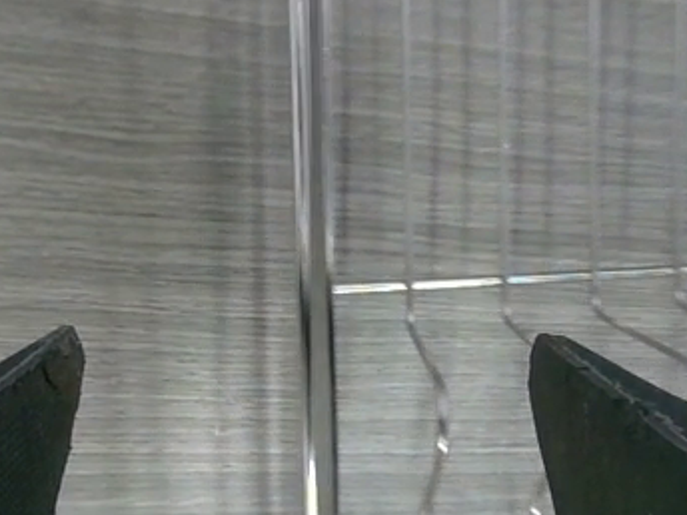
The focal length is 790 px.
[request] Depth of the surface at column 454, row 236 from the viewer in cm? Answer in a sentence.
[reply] I'd estimate 25.8 centimetres.
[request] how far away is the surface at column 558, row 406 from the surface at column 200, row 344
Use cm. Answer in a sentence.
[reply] That's roughly 13.7 centimetres.
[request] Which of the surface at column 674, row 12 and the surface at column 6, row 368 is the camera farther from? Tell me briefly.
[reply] The surface at column 674, row 12, by depth.
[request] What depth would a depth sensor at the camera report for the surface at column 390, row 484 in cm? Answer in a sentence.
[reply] The depth is 26.3 centimetres.
